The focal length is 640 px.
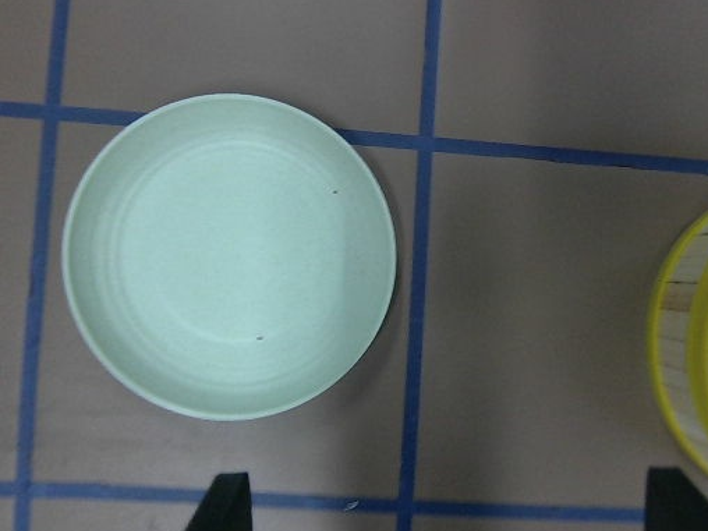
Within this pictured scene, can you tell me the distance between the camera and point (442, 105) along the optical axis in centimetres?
42.6

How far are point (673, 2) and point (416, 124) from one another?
19.9cm

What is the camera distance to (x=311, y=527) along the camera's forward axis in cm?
42.4

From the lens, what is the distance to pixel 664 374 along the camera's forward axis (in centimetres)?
40.3

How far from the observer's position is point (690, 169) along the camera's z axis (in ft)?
1.396

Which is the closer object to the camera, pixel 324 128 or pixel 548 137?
pixel 324 128

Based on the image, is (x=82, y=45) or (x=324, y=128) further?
(x=82, y=45)

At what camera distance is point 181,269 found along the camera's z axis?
42.1 cm

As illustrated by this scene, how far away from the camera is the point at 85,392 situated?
1.393 ft

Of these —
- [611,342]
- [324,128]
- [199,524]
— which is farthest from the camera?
[611,342]

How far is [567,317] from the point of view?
42.5cm

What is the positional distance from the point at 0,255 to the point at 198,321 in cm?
13.2

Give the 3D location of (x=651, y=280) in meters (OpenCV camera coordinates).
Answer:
(0.201, 0.011, 0.425)

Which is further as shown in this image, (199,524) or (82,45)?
(82,45)

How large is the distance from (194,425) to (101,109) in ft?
0.699

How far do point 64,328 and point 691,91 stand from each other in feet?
1.461

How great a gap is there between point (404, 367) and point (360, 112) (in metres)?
0.171

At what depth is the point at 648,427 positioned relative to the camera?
0.424 metres

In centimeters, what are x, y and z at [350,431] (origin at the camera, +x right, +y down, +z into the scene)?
(-0.2, 10.8, 42.5)

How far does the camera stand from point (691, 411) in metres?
0.378

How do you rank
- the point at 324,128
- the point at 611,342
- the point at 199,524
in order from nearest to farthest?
the point at 199,524, the point at 324,128, the point at 611,342

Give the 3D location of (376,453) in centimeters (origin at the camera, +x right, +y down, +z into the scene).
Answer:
(1.5, 12.3, 42.5)

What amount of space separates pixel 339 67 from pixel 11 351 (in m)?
0.278
